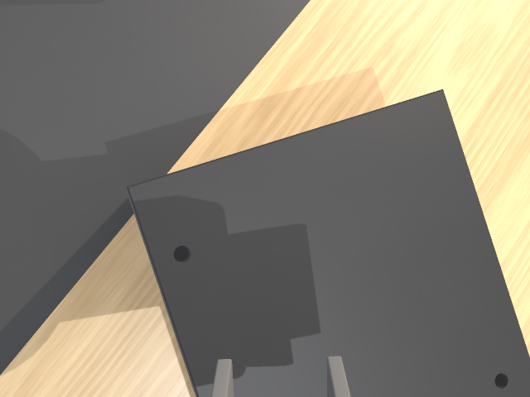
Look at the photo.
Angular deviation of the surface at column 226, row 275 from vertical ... 90°
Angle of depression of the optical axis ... 76°
